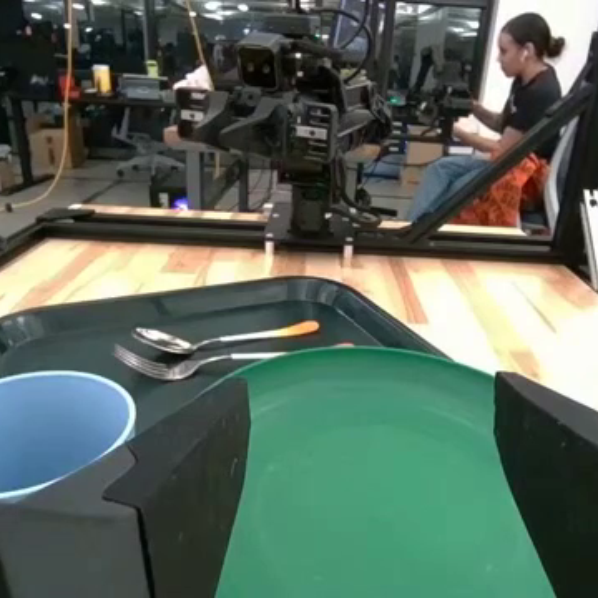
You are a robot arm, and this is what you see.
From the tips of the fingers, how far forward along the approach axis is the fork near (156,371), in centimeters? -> About 29.5 centimeters along the axis.
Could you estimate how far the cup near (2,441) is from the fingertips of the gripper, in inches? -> Roughly 7.6 inches.
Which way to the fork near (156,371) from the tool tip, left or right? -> left
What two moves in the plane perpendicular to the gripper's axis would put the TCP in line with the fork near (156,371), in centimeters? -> It's 14.3 centimeters left and 14.5 centimeters down.
